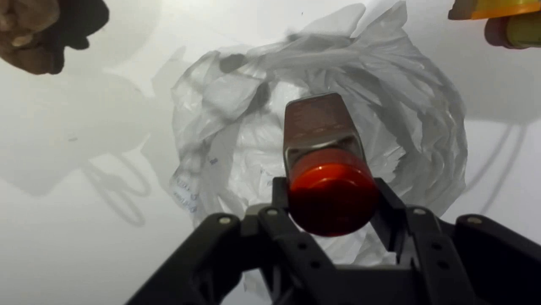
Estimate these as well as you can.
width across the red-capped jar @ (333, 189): 42 millimeters
